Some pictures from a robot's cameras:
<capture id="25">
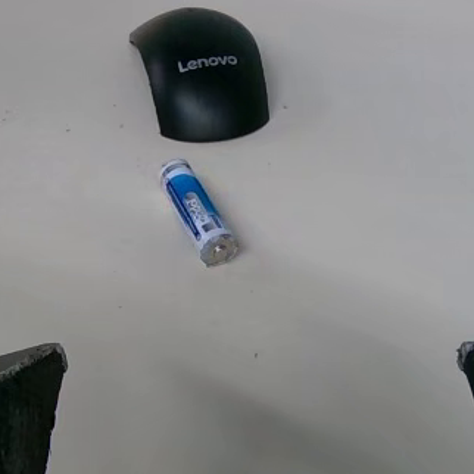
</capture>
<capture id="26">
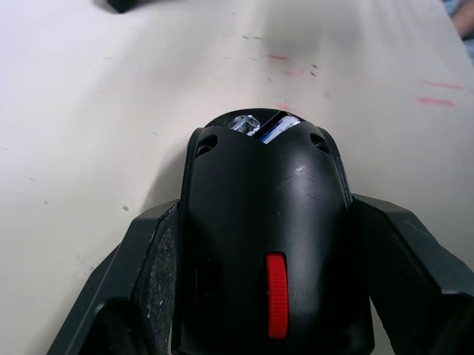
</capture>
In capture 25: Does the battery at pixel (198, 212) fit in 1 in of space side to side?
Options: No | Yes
Yes
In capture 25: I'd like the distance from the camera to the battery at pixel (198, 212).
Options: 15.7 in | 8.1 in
8.1 in
